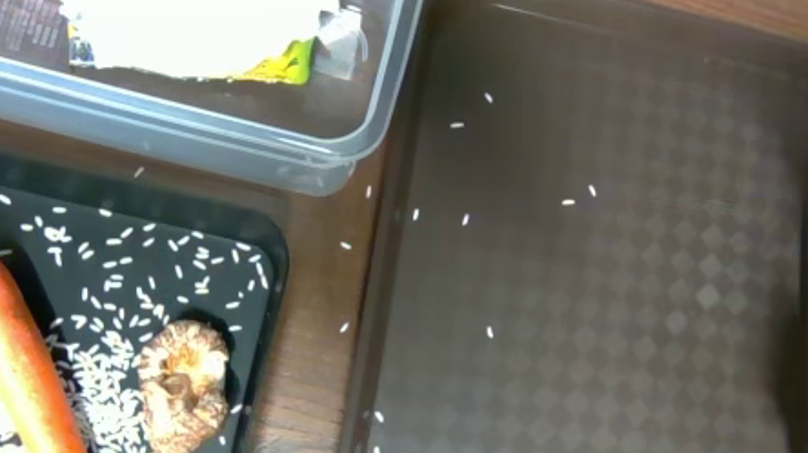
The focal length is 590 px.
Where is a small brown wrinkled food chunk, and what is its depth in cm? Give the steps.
Location: (184, 355)
Opposite edges: (142, 390), (222, 390)
Apparent size = 222 - 142 = 80 px
True size ≈ 3.6 cm
Distance = focal length · true size / apparent size = 590 · 3.6 / 80 = 26.6 cm
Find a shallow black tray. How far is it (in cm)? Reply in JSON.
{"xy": [636, 131], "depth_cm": 34.1}
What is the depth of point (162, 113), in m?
0.234
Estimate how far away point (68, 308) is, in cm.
29.3
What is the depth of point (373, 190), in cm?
32.1
